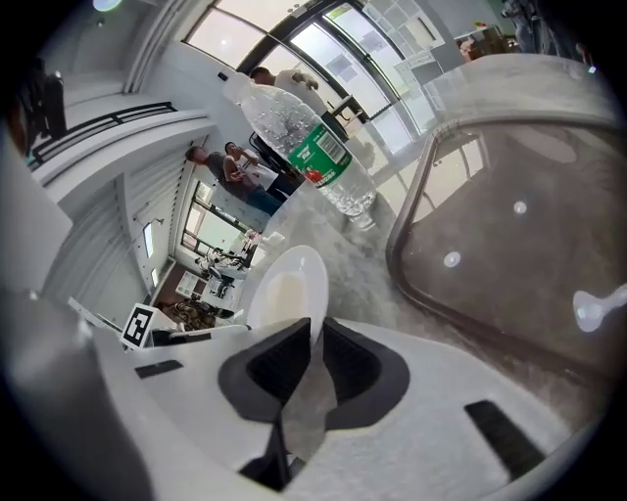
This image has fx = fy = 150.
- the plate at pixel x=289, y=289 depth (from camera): 5.9 in.
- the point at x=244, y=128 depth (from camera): 88.7 in.
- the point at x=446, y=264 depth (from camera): 3.6 in.
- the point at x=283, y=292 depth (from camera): 6.0 in.
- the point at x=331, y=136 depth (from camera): 5.6 in.
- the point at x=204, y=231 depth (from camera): 153.4 in.
